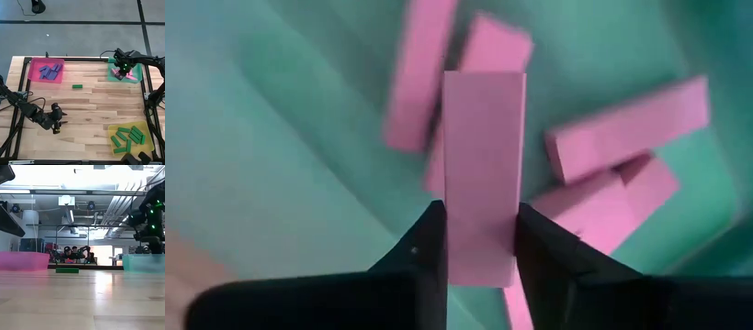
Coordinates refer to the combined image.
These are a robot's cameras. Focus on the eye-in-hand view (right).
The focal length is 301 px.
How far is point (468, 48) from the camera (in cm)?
12.3
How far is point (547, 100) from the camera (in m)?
0.151
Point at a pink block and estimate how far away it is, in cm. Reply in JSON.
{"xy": [481, 165], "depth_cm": 9.1}
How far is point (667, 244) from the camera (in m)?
0.187
